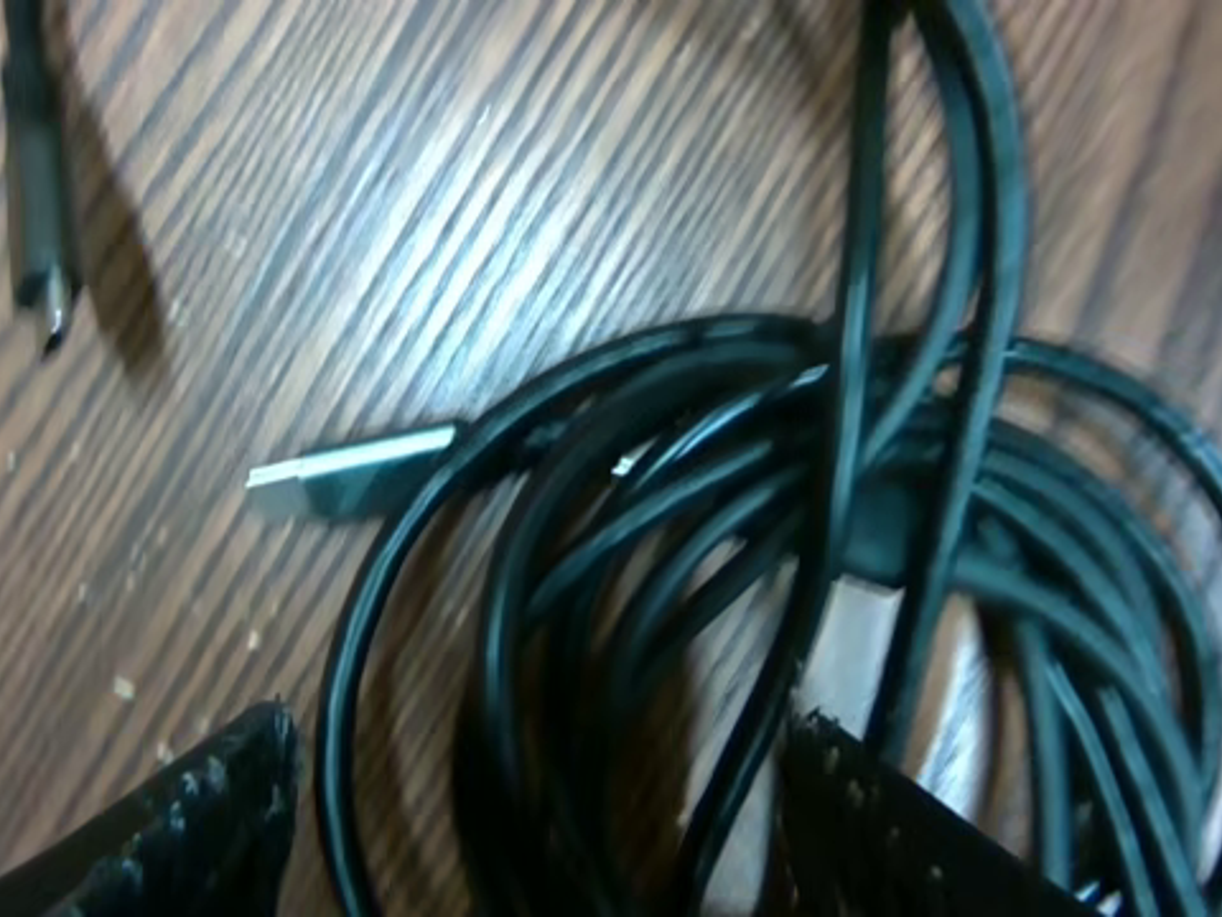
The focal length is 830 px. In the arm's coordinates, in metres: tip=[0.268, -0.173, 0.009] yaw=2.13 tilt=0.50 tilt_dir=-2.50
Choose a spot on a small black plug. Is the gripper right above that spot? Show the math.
Small black plug: at (36, 164)
Spot straight below the gripper: (550, 715)
Error right in the image ≈ -0.070 m
Error up in the image ≈ 0.073 m
Image right, in the arm's axes = (cos(yaw), sin(yaw)) = (cos(2.13), sin(2.13)) = (-0.531, 0.848)
Image up, in the arm's axes = (-sin(yaw), cos(yaw)) = (-0.848, -0.531)
Move = error right × image right + error up × image up = -0.070 × (-0.531, 0.848) + 0.073 × (-0.848, -0.531) = (-0.025, -0.098) m
New position = tip + move = (0.268, -0.173) + (-0.025, -0.098) = (0.243, -0.271) m
Length of the move = √((-0.025)² + (-0.098)²) = 0.101 m
Lined up (within 0.02 m)? 0.101 ≥ 0.02, so no
